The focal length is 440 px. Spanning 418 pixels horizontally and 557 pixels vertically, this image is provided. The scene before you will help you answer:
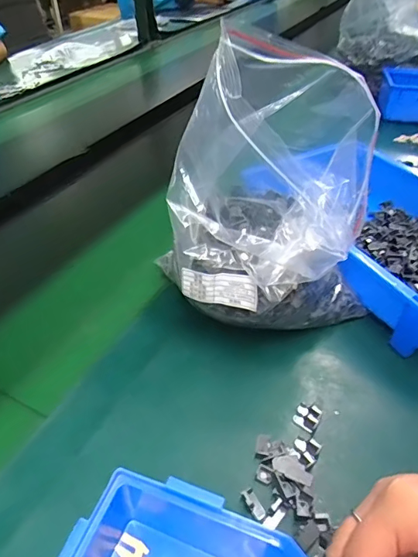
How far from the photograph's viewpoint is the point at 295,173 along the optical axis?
0.451m

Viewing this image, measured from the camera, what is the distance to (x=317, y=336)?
45.6 centimetres

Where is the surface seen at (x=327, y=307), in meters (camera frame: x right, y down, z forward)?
(0.122, 0.030, 0.446)

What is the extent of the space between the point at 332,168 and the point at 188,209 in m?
0.145

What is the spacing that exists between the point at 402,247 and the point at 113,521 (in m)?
0.436

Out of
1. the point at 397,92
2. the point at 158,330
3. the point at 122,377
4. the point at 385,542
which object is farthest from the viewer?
the point at 397,92

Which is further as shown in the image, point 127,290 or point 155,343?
point 127,290

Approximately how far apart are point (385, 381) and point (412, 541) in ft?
0.769

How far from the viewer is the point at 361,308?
18.72 inches

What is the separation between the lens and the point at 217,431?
37.7cm

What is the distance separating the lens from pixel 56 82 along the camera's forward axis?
3.800 feet

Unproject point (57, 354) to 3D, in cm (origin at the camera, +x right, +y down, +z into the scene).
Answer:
(-15.3, 7.7, 44.2)

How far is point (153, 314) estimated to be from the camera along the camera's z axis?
0.465 m

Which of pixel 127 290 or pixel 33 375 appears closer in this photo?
pixel 33 375

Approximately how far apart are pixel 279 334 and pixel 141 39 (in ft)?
4.148

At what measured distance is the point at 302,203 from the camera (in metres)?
0.442

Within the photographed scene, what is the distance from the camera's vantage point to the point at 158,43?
141.2 cm

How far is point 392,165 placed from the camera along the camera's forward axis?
0.610 metres

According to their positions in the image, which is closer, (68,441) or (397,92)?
(68,441)

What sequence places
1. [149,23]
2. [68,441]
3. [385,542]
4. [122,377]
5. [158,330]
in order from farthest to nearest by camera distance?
1. [149,23]
2. [158,330]
3. [122,377]
4. [68,441]
5. [385,542]

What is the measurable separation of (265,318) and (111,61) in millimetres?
1140

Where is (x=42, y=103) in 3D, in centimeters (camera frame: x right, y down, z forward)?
(-42.4, -44.6, 110.9)

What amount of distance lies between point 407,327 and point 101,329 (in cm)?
31.0
